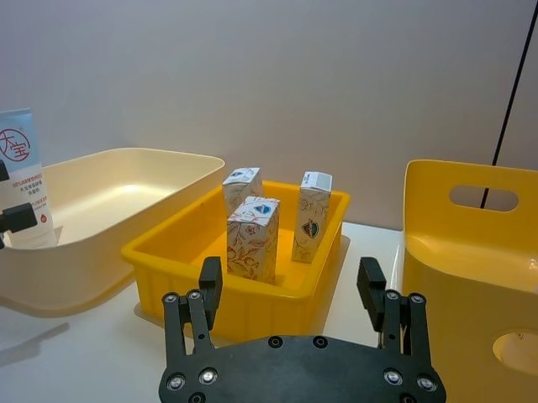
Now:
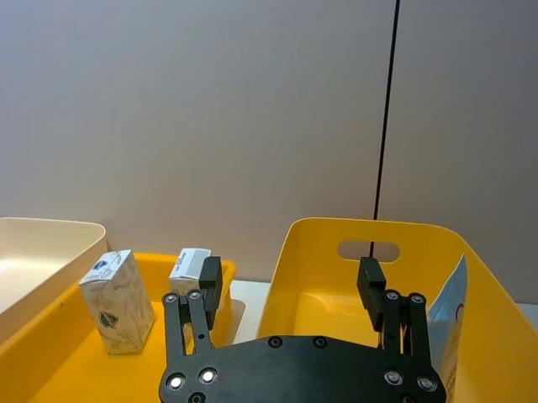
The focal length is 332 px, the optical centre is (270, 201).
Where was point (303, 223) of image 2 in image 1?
[418, 164]
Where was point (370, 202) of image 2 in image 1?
[490, 149]
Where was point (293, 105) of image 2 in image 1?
[424, 45]
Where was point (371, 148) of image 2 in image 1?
[501, 91]
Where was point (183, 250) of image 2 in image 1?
[307, 173]
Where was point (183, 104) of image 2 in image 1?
[313, 44]
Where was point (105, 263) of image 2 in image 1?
[241, 173]
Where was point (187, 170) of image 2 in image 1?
[307, 108]
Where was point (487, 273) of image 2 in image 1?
out of view
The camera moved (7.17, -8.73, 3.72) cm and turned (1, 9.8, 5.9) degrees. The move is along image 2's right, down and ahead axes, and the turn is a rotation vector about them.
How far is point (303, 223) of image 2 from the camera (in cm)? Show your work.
Match in image 1: (418, 164)
Lens distortion: small
Corrected for the turn = (418, 164) rotated by (-1, -9.8, -5.9) degrees = (350, 160)
Parallax in y = 160 - 223 = -63 px
Pixels from centre = 160 - 201 = -41 px
Depth = (focal length * move down - pixels from centre * move ahead) / parallax = (332 * (-8.73) - (-41) * 3.72) / (-63) = (-2898.36 - (-152.52)) / (-63) = -2745.84 / (-63) = 43.6 cm
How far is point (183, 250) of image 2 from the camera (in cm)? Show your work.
Match in image 1: (307, 173)
Lens distortion: small
Corrected for the turn = (307, 173) rotated by (-1, -9.8, -5.9) degrees = (247, 178)
Parallax in y = 178 - 250 = -72 px
Pixels from centre = 178 - 201 = -23 px
Depth = (focal length * move down - pixels from centre * move ahead) / parallax = (332 * (-8.73) - (-23) * 3.72) / (-72) = (-2898.36 - (-85.56)) / (-72) = -2812.8 / (-72) = 39.1 cm
